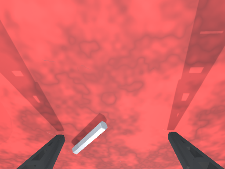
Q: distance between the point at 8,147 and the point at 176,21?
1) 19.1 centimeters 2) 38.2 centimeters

1) 19.1 centimeters

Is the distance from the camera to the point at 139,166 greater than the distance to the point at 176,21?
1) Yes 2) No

1) Yes

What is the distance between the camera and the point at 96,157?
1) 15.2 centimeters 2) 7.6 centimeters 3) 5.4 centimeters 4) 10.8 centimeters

1) 15.2 centimeters

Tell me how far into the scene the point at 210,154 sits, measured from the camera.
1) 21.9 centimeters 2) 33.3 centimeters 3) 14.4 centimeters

3) 14.4 centimeters

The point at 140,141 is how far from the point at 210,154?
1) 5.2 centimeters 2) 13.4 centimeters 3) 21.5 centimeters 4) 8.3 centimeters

4) 8.3 centimeters

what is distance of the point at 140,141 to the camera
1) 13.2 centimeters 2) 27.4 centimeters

1) 13.2 centimeters

